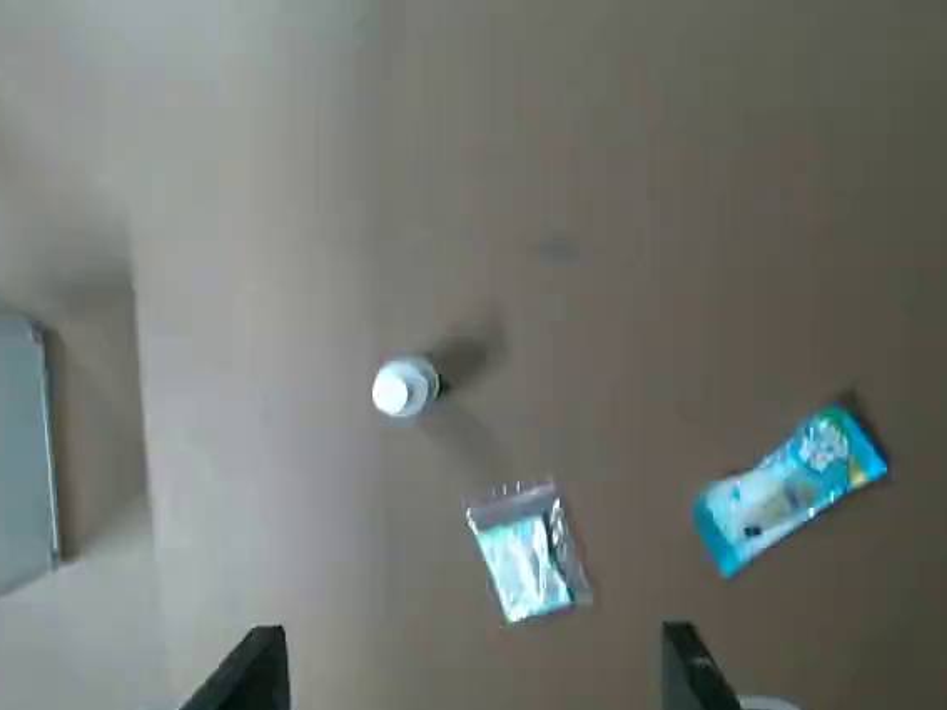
With respect to the fingers, the small white bottle near (403, 386) is located on the left.
Aiming the end effector at the small white bottle near (403, 386) requires, in the camera image, a move up.
